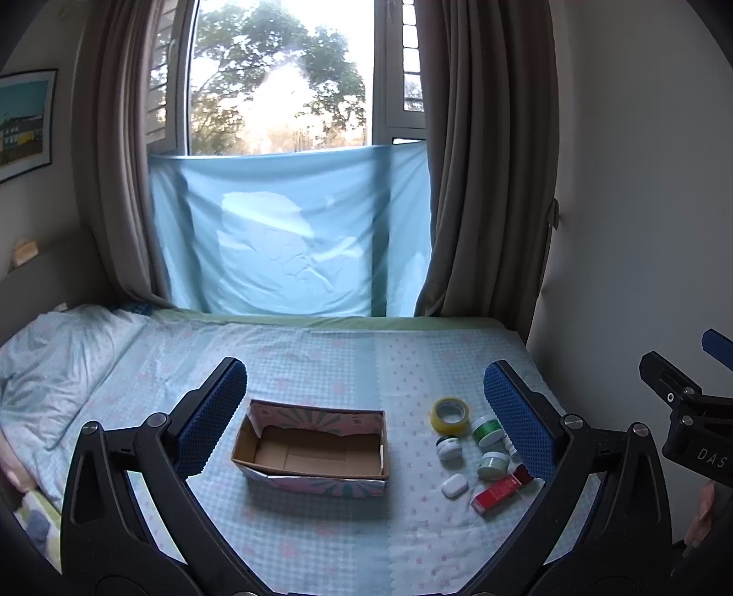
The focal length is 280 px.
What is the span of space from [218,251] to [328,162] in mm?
667

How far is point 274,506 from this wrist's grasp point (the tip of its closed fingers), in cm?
56.8

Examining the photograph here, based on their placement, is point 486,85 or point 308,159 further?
point 308,159

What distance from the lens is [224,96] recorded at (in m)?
0.925

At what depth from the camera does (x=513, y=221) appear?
928 mm

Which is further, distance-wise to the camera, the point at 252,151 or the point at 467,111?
the point at 252,151

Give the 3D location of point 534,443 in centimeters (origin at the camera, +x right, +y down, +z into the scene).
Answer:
(5.2, 5.1, 6.6)

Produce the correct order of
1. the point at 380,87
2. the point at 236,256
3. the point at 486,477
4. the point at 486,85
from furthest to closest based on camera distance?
1. the point at 236,256
2. the point at 380,87
3. the point at 486,85
4. the point at 486,477

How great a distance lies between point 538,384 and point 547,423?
864 mm

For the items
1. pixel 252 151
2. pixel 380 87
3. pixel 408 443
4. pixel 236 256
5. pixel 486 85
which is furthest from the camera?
pixel 236 256

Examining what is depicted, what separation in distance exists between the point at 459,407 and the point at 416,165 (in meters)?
0.880

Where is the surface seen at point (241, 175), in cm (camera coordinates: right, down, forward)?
(-53.1, -44.6, 105.7)

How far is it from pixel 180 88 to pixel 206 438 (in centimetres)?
145.7

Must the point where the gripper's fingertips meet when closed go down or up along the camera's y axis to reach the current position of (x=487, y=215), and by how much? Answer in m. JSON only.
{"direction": "up", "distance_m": 0.265}

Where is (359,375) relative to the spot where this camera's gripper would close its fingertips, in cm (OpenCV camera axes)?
(-2.0, 24.6, 67.6)

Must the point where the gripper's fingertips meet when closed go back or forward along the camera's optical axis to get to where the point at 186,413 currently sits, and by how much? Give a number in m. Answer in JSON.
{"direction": "back", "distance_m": 0.062}

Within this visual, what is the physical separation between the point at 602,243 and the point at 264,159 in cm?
127.2

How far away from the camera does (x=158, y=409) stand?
60.0cm

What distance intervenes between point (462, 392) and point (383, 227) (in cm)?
72.4

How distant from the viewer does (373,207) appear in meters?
1.125

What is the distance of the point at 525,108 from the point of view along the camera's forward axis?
2.384 feet

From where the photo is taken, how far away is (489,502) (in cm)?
39.7

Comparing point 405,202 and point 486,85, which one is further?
point 405,202

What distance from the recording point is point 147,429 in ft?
0.182

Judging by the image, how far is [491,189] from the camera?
870 millimetres

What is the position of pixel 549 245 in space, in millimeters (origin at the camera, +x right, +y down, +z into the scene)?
(684, -132, 890)

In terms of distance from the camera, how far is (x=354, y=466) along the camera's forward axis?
0.538 meters
